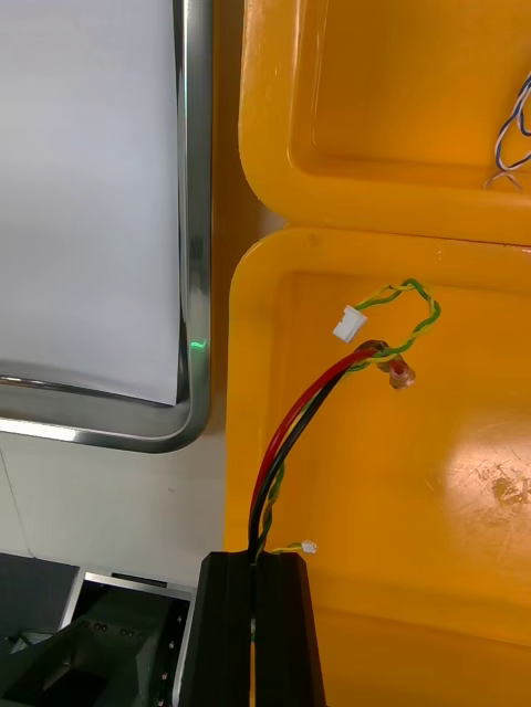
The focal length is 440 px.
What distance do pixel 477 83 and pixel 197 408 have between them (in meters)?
0.186

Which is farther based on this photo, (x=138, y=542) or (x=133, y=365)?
(x=138, y=542)

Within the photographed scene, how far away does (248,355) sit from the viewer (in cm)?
16.4

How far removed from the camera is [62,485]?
1.023 ft

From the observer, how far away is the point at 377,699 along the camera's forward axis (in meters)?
0.278

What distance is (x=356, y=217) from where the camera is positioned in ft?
0.452

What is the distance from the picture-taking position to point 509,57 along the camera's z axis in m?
0.166

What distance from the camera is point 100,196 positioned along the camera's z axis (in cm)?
21.1

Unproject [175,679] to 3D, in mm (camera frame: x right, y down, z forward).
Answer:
(-104, 420, 553)

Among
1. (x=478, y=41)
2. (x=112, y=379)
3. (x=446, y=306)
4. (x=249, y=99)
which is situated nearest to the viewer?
(x=249, y=99)

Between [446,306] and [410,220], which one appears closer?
[410,220]

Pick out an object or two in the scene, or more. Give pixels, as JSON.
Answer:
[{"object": "small white plug", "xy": [350, 325]}]

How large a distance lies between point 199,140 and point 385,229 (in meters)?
0.081

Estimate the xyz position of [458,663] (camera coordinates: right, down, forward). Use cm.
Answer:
(13.9, 21.4, 29.7)

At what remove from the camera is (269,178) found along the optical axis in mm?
136

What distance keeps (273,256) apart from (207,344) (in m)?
0.072

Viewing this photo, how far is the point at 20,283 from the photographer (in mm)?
239

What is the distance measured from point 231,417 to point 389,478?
0.131 meters
